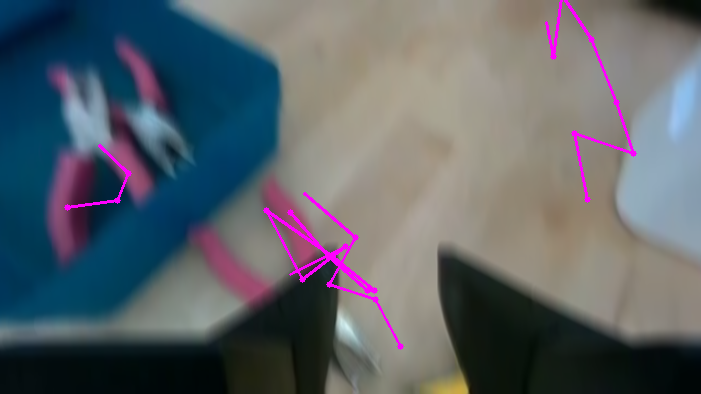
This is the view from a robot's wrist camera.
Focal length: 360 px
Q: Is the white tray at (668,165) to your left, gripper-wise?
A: No.
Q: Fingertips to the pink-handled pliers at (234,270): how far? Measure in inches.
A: 5.2
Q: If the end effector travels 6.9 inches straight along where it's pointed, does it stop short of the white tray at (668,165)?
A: No.
